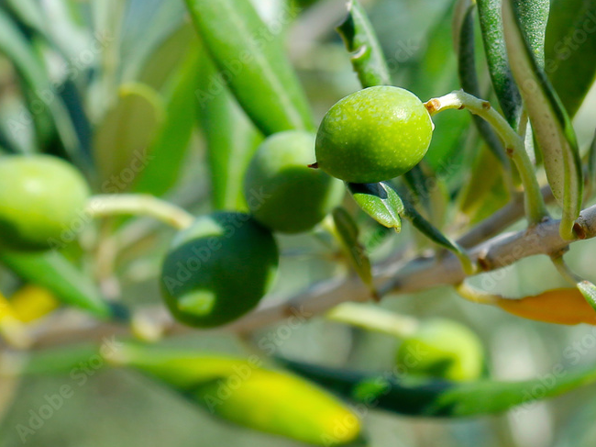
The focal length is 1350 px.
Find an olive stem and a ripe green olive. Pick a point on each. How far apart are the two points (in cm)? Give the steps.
Olive stem: at (508, 143), depth ≈ 19.1 cm
Ripe green olive: at (23, 203), depth ≈ 23.3 cm
Difference across the image ≈ 7.8 cm
Depth difference = 23.3 − 19.1 = 4.2 cm
Distance = √(difference across the image² + depth difference²) = √(7.8² + 4.2²) = 8.9 cm
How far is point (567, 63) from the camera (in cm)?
21.2
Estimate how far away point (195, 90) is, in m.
0.26
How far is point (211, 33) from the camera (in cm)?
21.7
